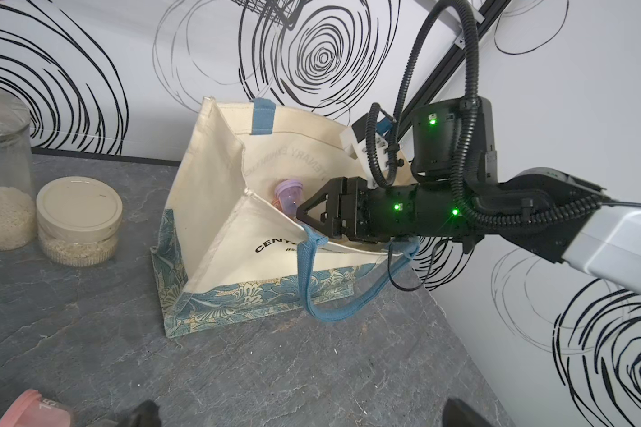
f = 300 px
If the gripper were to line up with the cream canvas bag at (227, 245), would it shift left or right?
Left
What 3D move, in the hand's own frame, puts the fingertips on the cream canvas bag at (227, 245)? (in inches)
2.7 in to the left, 1.9 in down, 7.6 in forward
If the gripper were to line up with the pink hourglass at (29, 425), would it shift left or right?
Left
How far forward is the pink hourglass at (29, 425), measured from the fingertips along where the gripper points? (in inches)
About 3.7 in
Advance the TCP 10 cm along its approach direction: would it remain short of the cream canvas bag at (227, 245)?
Yep
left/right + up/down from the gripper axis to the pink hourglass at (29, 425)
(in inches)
8.7 in to the left, 6.0 in down
